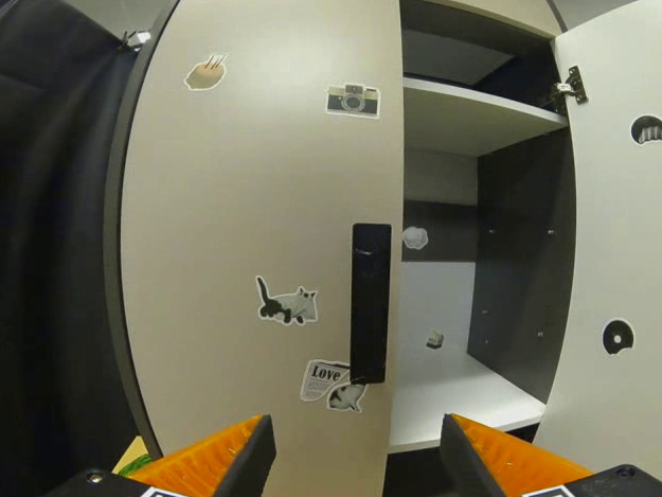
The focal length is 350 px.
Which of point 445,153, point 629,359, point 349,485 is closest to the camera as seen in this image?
point 629,359

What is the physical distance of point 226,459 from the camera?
0.098m

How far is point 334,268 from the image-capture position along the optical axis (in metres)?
0.292

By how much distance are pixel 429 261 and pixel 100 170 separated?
0.903 meters

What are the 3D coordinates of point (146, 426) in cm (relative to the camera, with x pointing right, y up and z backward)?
(-20.3, -20.9, -27.6)

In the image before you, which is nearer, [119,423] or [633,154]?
[633,154]

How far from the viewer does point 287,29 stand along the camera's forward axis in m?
0.273

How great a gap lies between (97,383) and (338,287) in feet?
2.760

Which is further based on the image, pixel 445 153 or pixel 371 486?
pixel 445 153

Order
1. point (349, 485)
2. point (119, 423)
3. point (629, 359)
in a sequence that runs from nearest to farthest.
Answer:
point (629, 359)
point (349, 485)
point (119, 423)

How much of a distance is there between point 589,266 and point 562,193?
4.69 inches

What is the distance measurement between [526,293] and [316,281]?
1.117 ft

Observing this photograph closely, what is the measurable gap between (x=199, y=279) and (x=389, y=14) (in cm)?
36.2

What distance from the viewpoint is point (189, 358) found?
0.923 feet

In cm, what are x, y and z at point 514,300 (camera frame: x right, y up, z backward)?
(28.7, -9.0, -47.1)

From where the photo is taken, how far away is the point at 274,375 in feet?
0.957

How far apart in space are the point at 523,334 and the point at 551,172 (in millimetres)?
275

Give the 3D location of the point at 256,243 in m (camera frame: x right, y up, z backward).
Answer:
(-0.063, 0.006, -0.284)

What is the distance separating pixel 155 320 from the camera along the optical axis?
275 millimetres

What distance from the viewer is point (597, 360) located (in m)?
0.276

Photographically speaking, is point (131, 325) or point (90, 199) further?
point (90, 199)

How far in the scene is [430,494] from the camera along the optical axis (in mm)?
388

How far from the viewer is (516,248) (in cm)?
47.3
